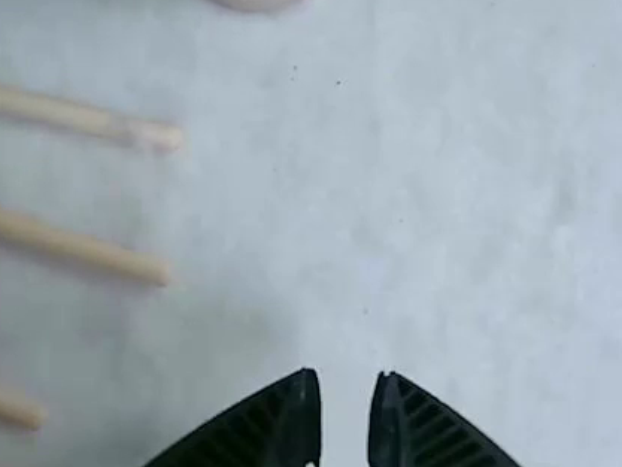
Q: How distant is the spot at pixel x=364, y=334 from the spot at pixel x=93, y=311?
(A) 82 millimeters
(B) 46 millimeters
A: (A)
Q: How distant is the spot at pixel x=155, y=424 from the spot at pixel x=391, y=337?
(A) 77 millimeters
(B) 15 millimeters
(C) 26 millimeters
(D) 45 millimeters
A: (A)
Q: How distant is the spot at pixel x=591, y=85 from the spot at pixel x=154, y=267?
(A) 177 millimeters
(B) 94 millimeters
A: (A)
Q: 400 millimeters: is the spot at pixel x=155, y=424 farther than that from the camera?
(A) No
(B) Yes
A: (A)
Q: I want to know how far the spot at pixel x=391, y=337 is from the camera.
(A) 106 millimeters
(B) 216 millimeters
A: (B)
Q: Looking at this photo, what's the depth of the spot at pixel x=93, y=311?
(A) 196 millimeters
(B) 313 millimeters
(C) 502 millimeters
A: (A)
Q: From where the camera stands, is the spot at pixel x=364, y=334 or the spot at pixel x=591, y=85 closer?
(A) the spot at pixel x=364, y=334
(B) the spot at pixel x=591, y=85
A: (A)
